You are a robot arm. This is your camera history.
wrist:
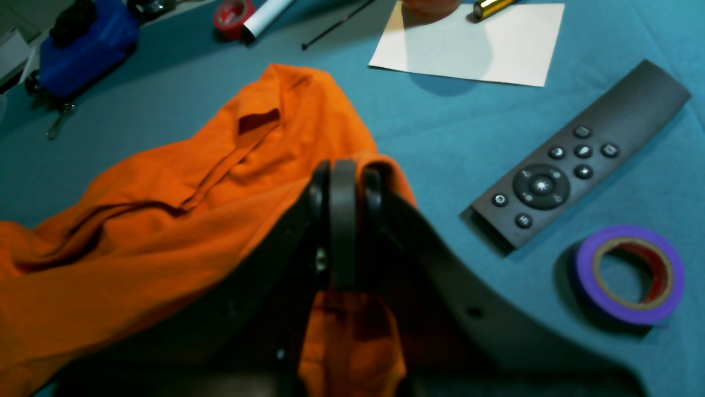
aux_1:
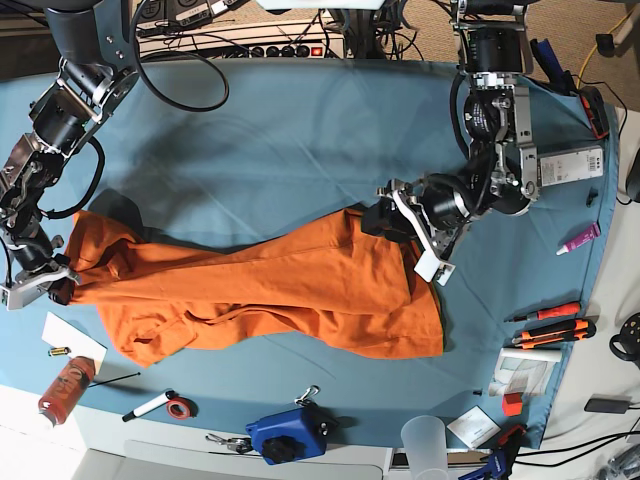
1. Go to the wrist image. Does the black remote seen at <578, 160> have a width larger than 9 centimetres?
nope
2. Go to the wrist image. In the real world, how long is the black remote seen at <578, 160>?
15.2 centimetres
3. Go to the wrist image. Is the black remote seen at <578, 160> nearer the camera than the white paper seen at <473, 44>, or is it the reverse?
the black remote
